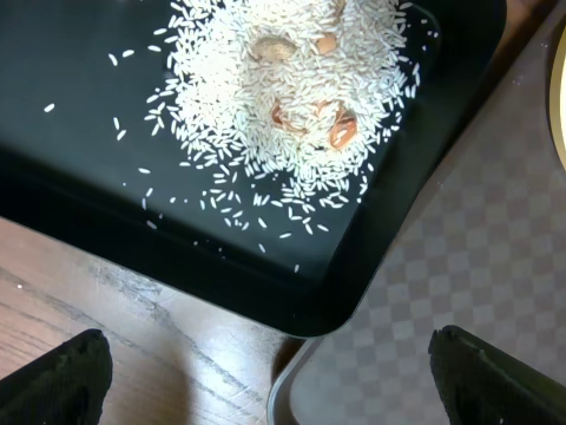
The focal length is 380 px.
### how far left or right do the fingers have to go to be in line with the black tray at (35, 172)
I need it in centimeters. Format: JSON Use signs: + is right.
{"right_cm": -12.7}

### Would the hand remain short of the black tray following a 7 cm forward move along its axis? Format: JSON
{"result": true}

